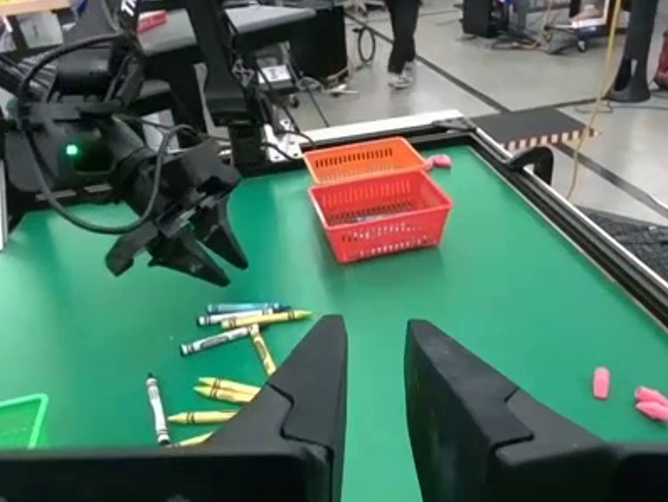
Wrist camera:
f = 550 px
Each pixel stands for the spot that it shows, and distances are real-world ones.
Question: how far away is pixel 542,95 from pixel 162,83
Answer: Around 273.9 cm.

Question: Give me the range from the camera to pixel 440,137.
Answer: Around 90.5 cm.

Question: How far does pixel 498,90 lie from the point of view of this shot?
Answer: Around 343.7 cm.

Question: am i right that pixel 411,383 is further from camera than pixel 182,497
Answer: Yes.

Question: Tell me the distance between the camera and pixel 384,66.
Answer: Around 405.4 cm.

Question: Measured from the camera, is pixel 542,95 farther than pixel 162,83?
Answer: Yes.

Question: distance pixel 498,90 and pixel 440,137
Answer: Around 279.7 cm.

